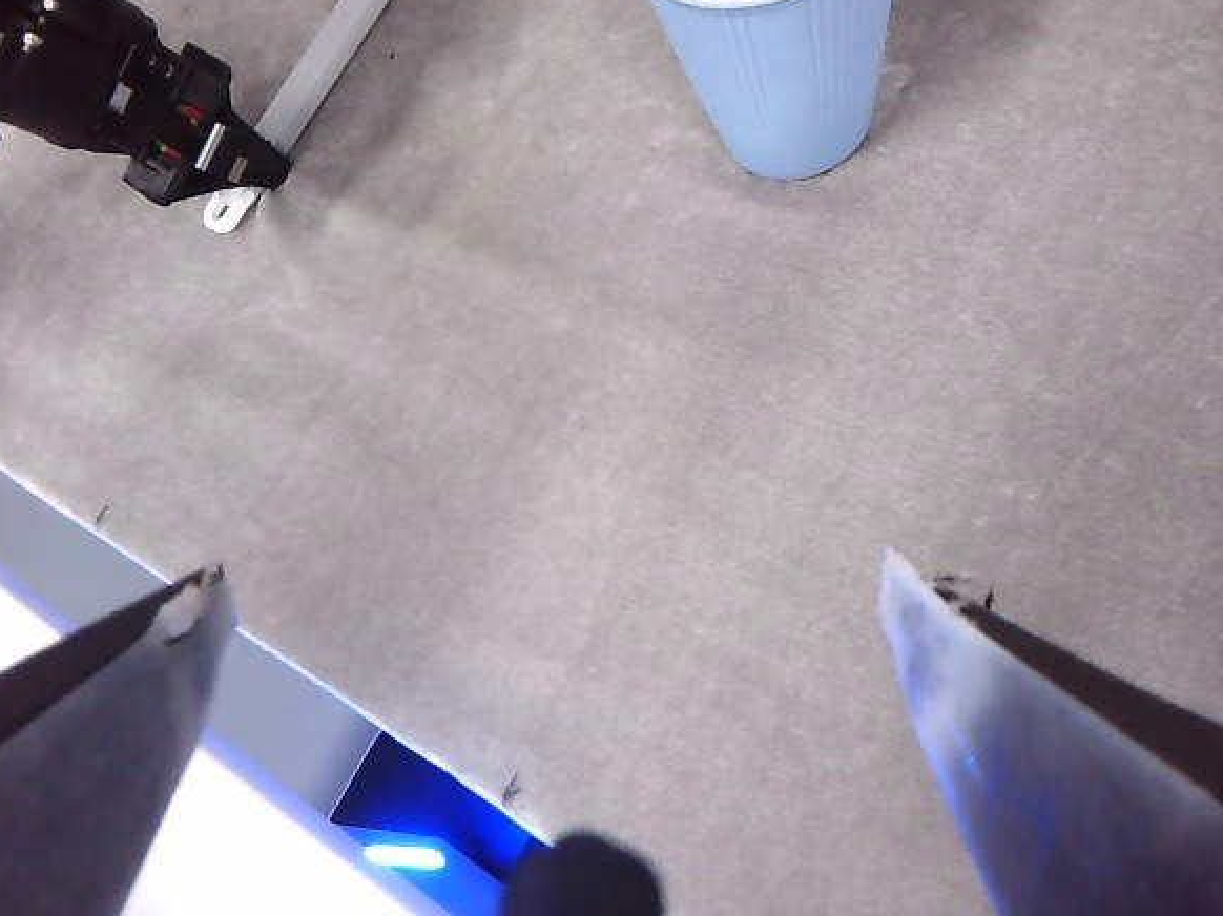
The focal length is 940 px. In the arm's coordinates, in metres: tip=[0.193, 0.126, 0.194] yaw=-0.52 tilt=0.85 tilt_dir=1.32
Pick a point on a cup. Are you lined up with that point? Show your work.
Cup: pixel (761, 34)
Going straight down, the gripper lands at: (734, 735)
Error right in the image ≈ 0.033 m
Error up in the image ≈ 0.177 m
Image right, in the arm's axes = (cos(yaw), sin(yaw)) = (cos(-0.52), sin(-0.52)) = (0.868, -0.497)
Image up, in the arm's axes = (-sin(yaw), cos(yaw)) = (0.497, 0.868)
Move = error right · image right + error up · image up = 0.033 · (0.868, -0.497) + 0.177 · (0.497, 0.868) = (0.117, 0.137) m
New position = tip + move = (0.193, 0.126) + (0.117, 0.137) = (0.310, 0.263) m
Length of the move = √(0.117² + 0.137²) = 0.180 m
Lined up (within 0.02 m)? 0.180 ≥ 0.02, so no
